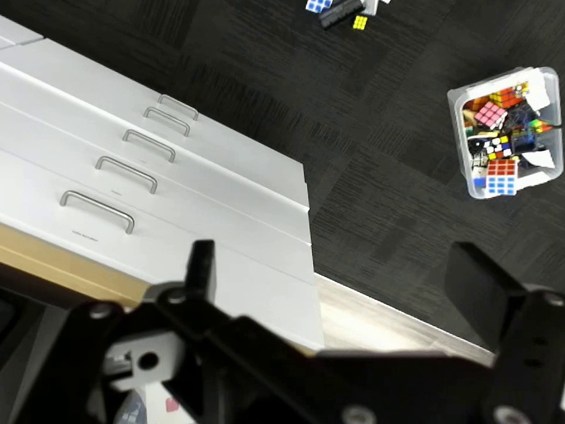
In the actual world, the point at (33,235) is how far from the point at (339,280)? 1.3m
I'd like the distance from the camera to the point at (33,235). 0.5m
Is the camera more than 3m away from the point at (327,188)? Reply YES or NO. NO
